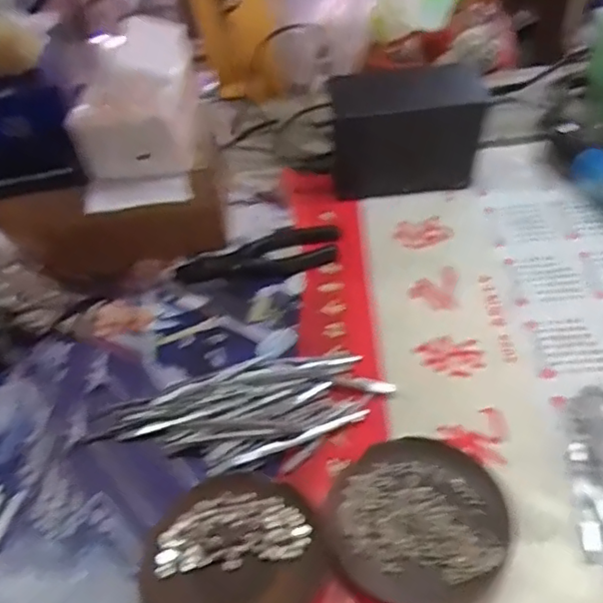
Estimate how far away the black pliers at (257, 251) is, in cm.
61.5
